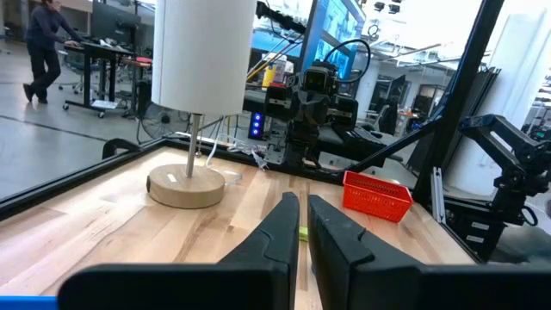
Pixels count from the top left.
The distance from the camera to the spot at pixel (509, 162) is 67.5 centimeters.
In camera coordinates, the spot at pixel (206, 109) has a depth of 43.9 centimeters.
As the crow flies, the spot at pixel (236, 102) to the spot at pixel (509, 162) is 67.7 centimeters.
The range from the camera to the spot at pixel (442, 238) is 56.0 centimeters.
